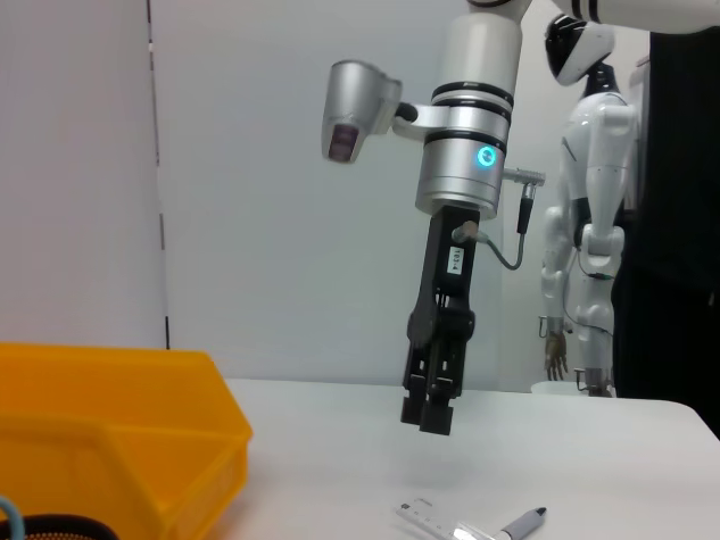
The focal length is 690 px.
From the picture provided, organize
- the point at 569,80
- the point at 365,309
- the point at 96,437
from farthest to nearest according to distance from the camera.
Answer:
1. the point at 569,80
2. the point at 365,309
3. the point at 96,437

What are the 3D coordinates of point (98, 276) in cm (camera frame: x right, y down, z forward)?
(-26.7, 0.7, 70.7)

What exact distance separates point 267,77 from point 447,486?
48.6 centimetres

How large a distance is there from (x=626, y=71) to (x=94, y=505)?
7.785ft

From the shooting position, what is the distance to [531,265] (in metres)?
2.55

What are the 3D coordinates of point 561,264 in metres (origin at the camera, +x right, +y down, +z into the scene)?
(0.645, -0.018, 2.237)

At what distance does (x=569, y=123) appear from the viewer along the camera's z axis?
196.7cm

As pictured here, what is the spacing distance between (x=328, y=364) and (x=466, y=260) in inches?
14.89

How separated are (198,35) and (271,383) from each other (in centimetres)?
40.9

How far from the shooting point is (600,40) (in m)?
1.97

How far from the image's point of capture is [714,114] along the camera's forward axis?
3.223 ft

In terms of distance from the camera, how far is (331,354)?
83.0 centimetres

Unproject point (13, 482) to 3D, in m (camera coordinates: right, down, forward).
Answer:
(-0.204, 0.125, 0.408)

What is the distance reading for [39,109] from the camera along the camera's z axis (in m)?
0.61

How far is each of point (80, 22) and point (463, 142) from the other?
40.8 centimetres

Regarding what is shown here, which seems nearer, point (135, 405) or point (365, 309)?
point (135, 405)

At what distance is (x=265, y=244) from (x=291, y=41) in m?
0.23

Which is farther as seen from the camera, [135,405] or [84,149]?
[84,149]

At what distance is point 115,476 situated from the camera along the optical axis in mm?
391

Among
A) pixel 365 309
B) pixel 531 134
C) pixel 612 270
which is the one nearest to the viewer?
pixel 365 309

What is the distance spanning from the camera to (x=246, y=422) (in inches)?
20.33

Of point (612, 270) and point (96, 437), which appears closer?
point (96, 437)

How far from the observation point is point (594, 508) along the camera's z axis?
524 millimetres
